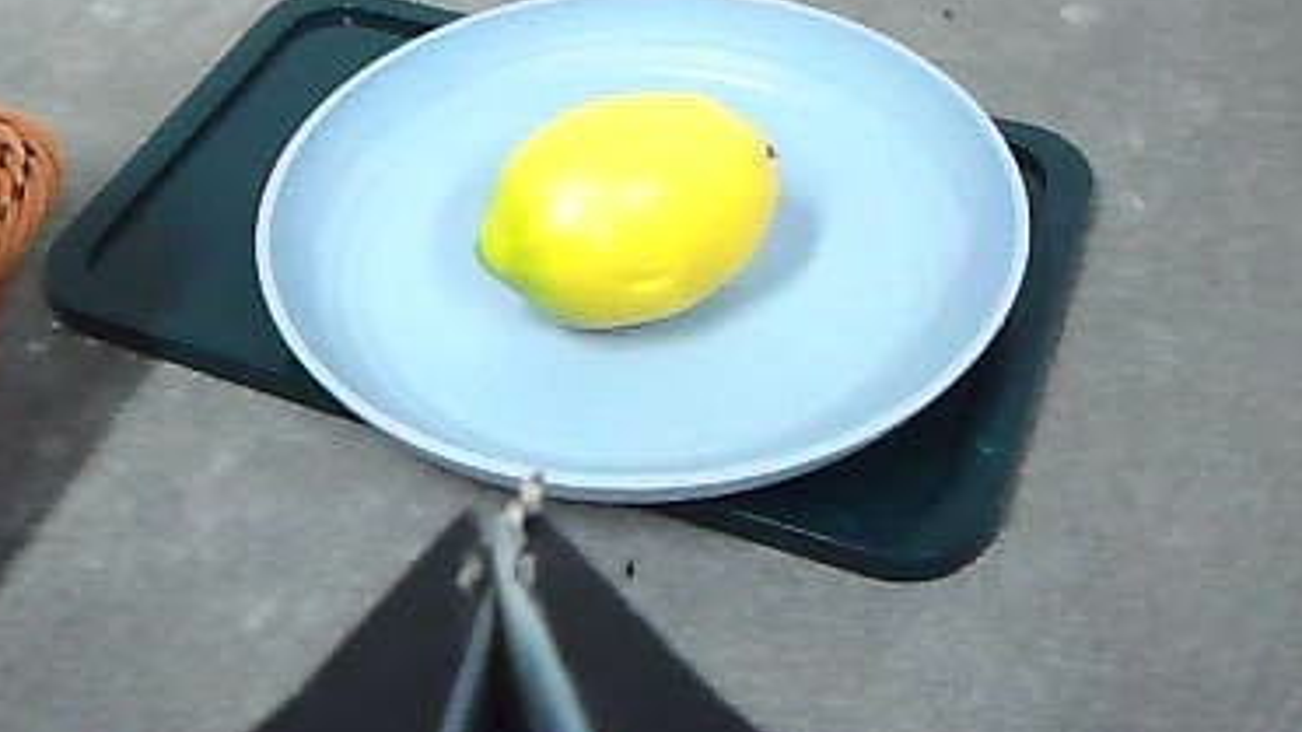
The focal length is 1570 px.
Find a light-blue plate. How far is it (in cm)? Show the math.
Location: (873, 295)
Edge pixels: (257, 243), (1027, 243)
Size in the image = 1027 - 257 = 770 px
Real size ~ 19.3 cm
Depth = focal length * real size / size in the image = 1570 * 19.3 / 770 = 39.4 cm
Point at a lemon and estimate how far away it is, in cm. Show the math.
Location: (631, 201)
Edge pixels: (488, 210), (771, 210)
Size in the image = 771 - 488 = 283 px
Real size ~ 7.0 cm
Depth = focal length * real size / size in the image = 1570 * 7.0 / 283 = 38.8 cm
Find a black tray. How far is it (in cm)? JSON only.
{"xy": [148, 271], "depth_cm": 44.5}
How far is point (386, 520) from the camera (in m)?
0.383
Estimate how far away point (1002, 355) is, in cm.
39.3
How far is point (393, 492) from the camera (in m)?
0.388
